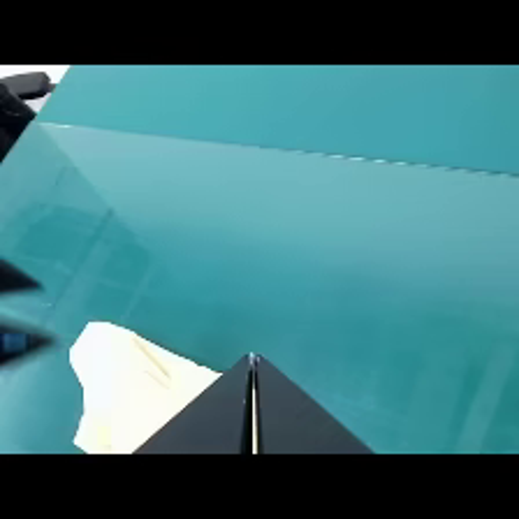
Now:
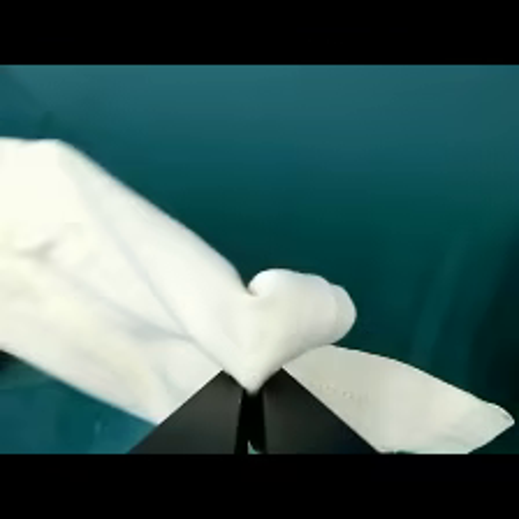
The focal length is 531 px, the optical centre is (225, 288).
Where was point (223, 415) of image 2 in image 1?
on the gripper
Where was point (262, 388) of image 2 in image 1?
on the gripper
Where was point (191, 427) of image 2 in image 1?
on the gripper
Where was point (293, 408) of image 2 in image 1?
on the gripper
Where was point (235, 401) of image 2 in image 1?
on the gripper
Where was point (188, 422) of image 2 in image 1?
on the gripper
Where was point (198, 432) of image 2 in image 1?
on the gripper
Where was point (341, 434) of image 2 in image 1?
on the gripper
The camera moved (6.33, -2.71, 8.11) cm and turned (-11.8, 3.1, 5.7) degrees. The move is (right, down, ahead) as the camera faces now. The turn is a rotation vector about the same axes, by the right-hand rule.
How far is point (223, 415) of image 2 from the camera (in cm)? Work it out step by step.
Same point in image 1: it moves with the camera, so can't triangulate
Estimated depth ~ 12.2 cm
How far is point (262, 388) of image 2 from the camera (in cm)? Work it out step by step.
Same point in image 1: it moves with the camera, so can't triangulate
Estimated depth ~ 14.0 cm
